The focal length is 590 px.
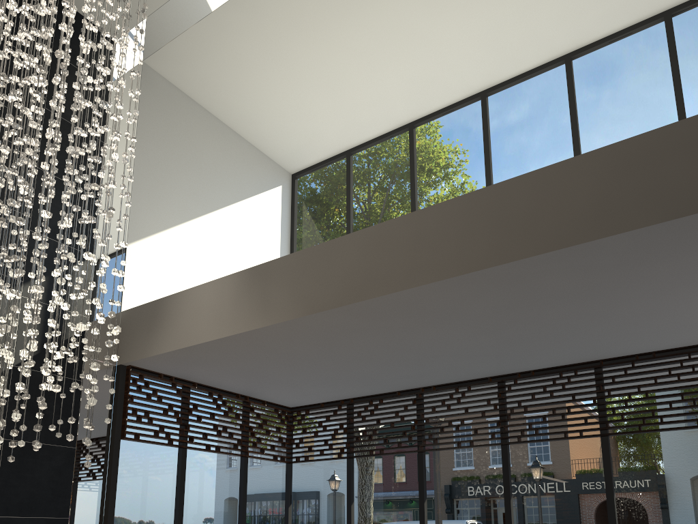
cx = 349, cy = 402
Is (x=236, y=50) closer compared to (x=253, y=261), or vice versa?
(x=236, y=50)

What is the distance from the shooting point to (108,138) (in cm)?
538

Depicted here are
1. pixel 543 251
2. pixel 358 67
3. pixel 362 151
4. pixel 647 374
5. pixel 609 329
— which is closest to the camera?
pixel 543 251

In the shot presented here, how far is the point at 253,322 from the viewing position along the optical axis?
428 cm

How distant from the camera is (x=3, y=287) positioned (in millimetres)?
2993

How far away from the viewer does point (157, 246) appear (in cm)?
571

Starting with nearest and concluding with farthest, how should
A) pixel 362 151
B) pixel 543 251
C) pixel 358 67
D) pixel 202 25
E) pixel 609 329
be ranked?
pixel 543 251
pixel 609 329
pixel 202 25
pixel 358 67
pixel 362 151

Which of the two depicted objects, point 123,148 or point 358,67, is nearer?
point 123,148

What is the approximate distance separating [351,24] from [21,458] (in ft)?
15.5

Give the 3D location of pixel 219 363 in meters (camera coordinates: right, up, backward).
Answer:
(-1.13, 0.35, -5.11)

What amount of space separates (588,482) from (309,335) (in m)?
2.67

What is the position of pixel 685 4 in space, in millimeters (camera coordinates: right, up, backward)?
(2975, 3524, -5198)

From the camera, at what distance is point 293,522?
21.9ft

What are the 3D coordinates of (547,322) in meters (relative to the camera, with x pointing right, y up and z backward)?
(1.40, 0.57, -4.13)

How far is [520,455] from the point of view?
5347 mm

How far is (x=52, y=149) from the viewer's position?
3182 millimetres

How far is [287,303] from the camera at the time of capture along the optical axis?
162 inches

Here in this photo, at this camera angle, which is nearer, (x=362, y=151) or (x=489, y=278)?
(x=489, y=278)

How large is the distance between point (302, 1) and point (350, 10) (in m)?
0.44

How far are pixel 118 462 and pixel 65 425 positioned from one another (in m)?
0.57

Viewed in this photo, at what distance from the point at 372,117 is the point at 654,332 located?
13.3ft

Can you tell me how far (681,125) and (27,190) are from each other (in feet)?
11.4

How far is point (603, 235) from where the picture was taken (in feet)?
9.67
